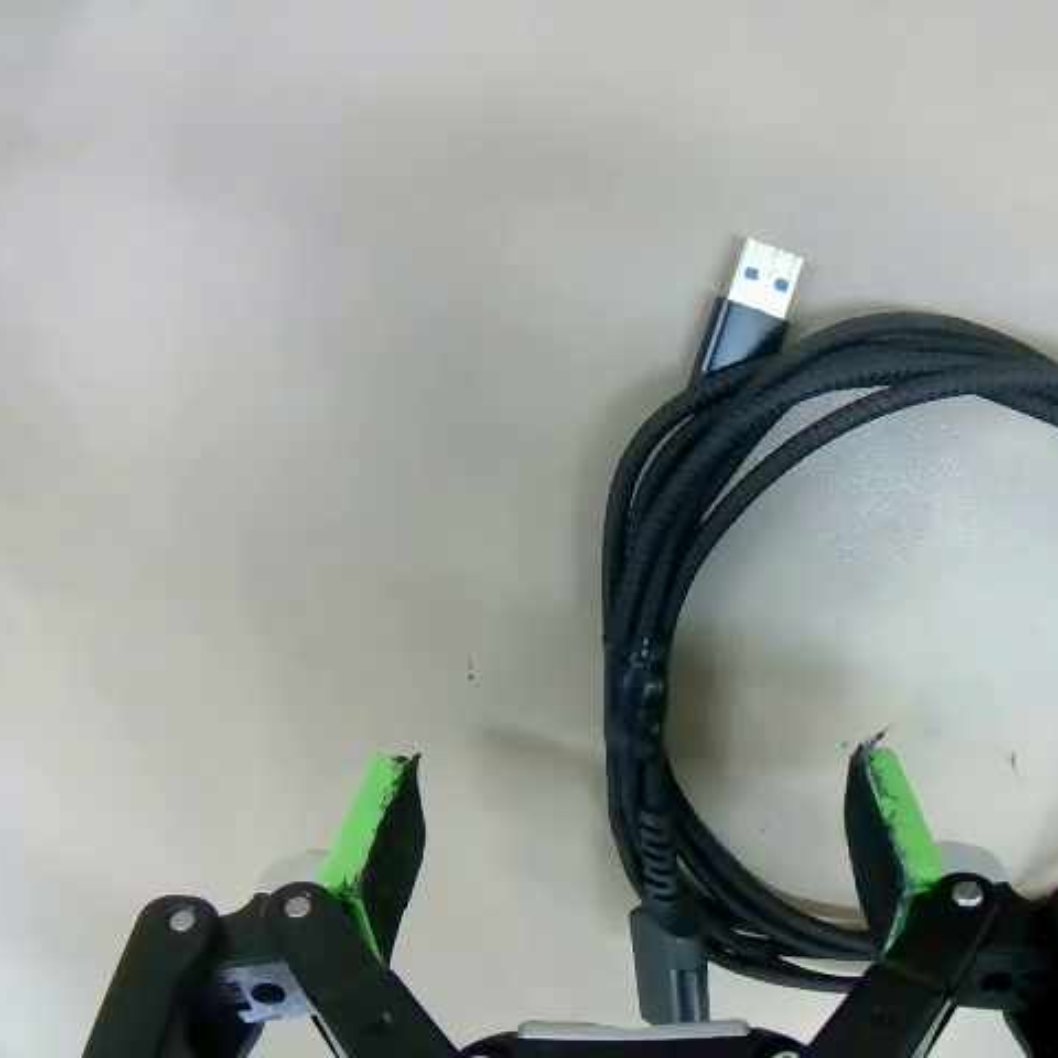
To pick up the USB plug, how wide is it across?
1.3 centimetres.
